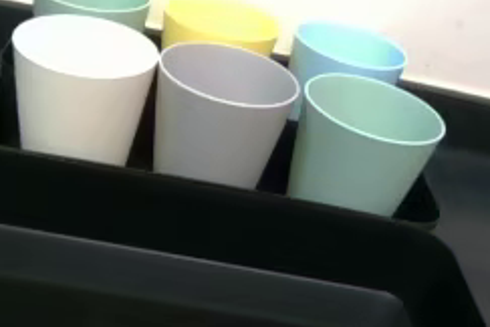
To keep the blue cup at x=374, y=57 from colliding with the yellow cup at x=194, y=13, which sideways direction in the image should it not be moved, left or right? left
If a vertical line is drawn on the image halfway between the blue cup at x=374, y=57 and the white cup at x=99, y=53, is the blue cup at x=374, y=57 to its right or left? right
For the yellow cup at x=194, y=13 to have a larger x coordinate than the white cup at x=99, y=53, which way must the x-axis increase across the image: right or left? right
